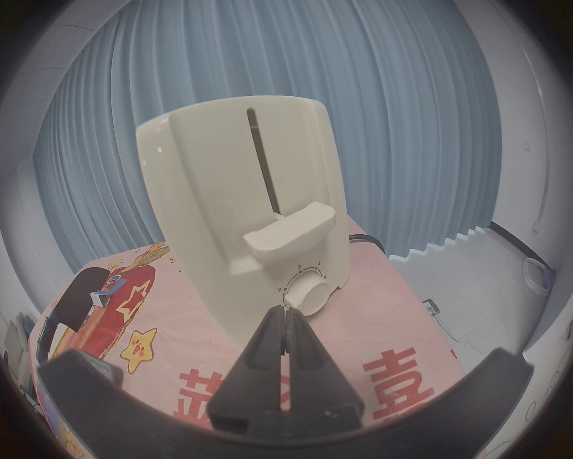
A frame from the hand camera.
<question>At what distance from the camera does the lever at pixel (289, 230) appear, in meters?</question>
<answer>0.074 meters</answer>
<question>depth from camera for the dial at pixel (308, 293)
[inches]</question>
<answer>3.6 inches</answer>
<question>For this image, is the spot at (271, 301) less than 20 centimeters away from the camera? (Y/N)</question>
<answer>Y</answer>
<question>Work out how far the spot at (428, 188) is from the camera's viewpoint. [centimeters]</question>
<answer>78.1 centimeters</answer>
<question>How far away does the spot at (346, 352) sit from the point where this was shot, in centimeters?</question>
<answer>9.0 centimeters</answer>
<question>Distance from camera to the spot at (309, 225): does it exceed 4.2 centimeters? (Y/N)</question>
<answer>Y</answer>
